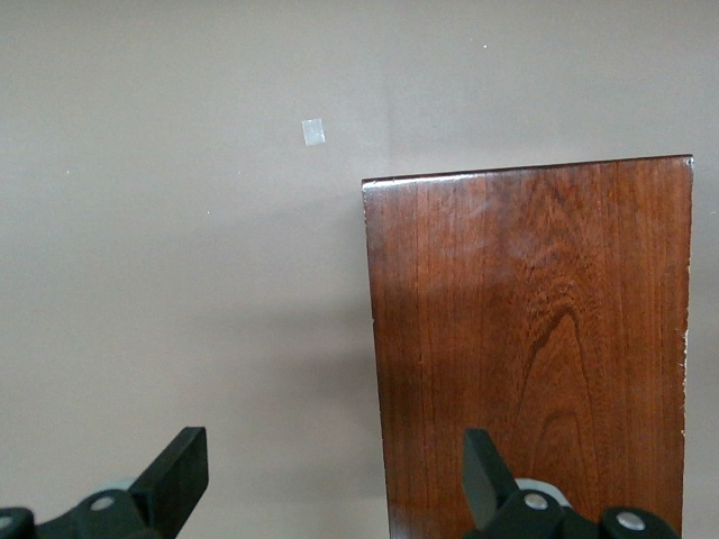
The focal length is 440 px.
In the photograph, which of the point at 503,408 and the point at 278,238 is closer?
the point at 503,408

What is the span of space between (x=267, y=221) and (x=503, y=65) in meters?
0.344

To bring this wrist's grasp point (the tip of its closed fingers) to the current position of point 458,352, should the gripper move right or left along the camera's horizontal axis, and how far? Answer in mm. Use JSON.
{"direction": "right", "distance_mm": 89}

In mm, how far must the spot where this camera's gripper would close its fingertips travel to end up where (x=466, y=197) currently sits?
230

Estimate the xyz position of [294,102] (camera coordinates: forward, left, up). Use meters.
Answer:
(0.529, 0.083, 0.209)

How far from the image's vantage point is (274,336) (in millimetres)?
575

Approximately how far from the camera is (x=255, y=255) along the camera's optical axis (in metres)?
0.559

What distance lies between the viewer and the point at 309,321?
57.1 centimetres

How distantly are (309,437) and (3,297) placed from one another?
447mm

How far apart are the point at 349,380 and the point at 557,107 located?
1.415 feet

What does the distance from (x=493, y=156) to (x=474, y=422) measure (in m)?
0.326

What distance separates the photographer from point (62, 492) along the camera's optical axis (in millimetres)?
614

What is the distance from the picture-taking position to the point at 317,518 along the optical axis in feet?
2.017

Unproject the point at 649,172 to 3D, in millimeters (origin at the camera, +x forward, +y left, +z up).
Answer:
(334, -222, 79)

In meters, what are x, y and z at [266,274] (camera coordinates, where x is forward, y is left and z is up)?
(0.562, 0.124, 0.000)

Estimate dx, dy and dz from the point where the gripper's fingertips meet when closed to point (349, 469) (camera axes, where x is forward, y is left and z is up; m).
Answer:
(0.438, 0.008, -0.209)

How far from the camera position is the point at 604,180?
1.098 ft

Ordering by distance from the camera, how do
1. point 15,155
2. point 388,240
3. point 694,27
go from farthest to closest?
point 15,155
point 694,27
point 388,240

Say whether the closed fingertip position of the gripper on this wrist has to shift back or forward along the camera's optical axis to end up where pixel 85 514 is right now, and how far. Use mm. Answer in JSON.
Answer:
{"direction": "back", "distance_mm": 63}

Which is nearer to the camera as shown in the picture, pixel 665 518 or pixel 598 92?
pixel 665 518

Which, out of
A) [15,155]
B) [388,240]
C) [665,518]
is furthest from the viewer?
[15,155]

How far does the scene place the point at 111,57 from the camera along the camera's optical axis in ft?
1.719

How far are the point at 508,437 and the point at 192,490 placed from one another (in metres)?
0.296

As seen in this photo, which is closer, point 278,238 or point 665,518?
point 665,518

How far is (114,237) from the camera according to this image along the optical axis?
0.558m

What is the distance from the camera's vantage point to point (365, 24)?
1.685 ft

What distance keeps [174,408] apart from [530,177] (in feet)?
1.744
